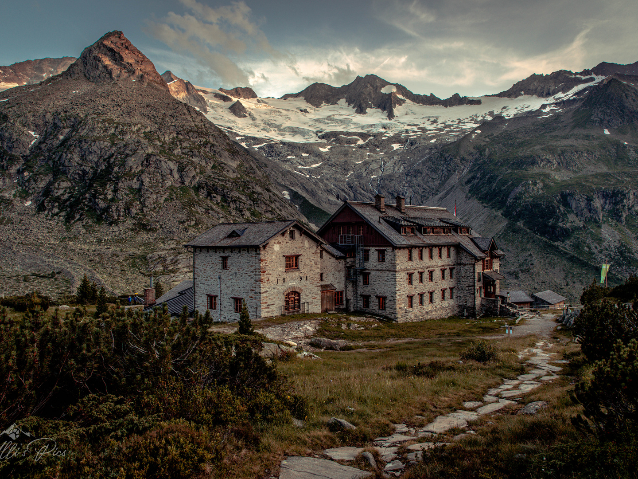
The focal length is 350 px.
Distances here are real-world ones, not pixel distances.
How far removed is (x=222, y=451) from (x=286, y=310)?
25.6 m

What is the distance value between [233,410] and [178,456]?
7.24 ft

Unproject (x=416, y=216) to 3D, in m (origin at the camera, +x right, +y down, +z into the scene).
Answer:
(13.17, -3.02, 46.63)

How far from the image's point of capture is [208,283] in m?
33.1

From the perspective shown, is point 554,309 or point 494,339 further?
point 554,309

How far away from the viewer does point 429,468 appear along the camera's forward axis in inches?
253

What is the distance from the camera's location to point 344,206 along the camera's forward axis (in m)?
42.0

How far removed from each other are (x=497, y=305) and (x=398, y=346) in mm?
27603

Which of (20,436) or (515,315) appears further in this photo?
(515,315)

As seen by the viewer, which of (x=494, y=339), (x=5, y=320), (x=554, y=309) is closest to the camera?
(x=5, y=320)

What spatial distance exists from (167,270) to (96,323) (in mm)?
77204

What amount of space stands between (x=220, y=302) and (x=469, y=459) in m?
28.4

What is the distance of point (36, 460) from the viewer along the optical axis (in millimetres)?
5503

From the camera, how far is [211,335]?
10200 millimetres

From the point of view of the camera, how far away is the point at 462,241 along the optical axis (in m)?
46.5

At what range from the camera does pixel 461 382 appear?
12977mm

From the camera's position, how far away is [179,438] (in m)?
6.18

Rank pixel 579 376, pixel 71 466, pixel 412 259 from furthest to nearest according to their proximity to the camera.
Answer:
pixel 412 259
pixel 579 376
pixel 71 466

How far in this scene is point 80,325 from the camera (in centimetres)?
760

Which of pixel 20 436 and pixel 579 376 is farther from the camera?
pixel 579 376

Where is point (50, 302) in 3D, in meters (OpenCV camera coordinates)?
(-35.11, 8.26, 45.27)

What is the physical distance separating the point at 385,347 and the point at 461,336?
362 inches

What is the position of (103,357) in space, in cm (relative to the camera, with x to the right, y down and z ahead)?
(-484, 265, 777)
